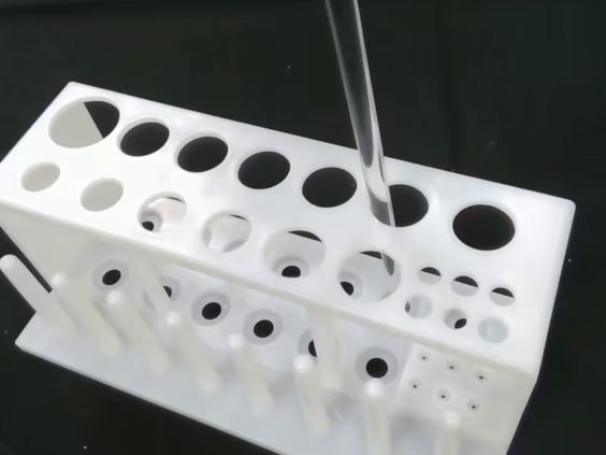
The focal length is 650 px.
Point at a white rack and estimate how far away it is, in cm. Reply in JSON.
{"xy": [289, 294], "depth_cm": 22.7}
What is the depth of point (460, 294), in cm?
22.3
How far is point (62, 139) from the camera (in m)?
0.296
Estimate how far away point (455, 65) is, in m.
0.416
